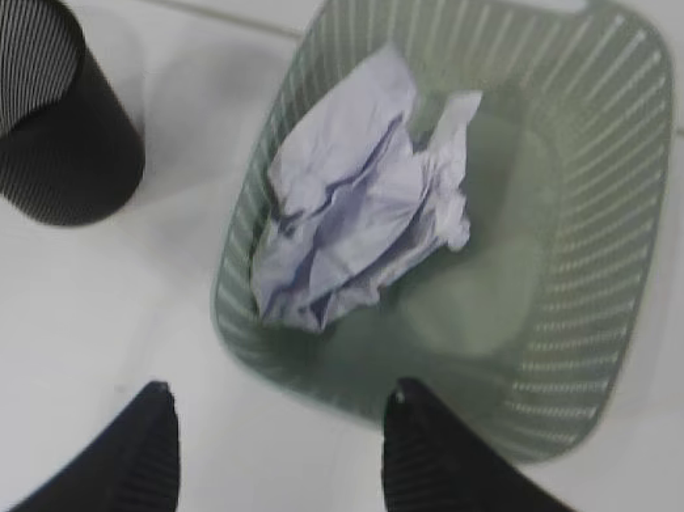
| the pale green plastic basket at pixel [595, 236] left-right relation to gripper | right |
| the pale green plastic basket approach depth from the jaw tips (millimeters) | 173 |
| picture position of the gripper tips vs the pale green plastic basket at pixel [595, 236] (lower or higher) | lower |
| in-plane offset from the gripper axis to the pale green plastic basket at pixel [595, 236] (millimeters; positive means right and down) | 150, 39 |
